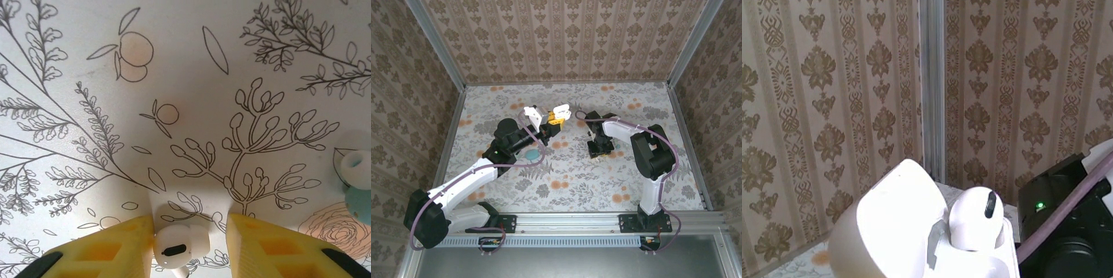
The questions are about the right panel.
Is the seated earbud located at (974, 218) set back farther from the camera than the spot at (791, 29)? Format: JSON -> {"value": false}
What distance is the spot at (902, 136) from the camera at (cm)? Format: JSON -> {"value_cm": 84.6}
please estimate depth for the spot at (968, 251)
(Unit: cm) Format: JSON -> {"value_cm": 8.5}
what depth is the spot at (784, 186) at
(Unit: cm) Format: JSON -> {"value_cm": 62.8}
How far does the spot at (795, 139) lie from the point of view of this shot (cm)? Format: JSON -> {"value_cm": 63.1}
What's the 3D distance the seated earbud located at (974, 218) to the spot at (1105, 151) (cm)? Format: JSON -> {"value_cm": 17.2}
